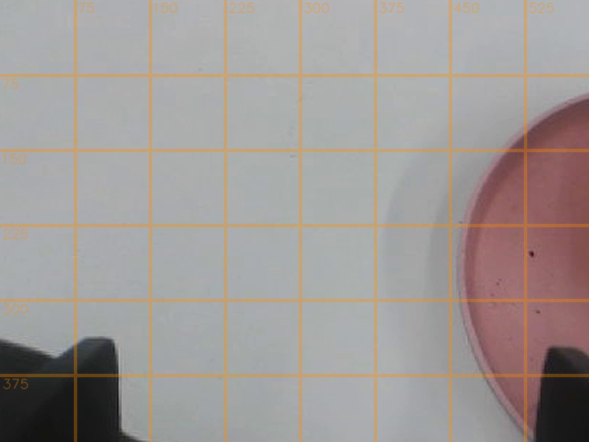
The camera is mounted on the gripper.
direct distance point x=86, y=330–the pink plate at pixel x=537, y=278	212 millimetres
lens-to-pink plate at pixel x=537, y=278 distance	337 millimetres
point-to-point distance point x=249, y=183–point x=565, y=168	160 millimetres
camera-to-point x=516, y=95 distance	377 millimetres
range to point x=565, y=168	356 millimetres
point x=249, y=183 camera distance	363 millimetres
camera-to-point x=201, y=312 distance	339 millimetres
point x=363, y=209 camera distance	355 millimetres
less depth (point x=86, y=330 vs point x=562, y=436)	point x=562, y=436
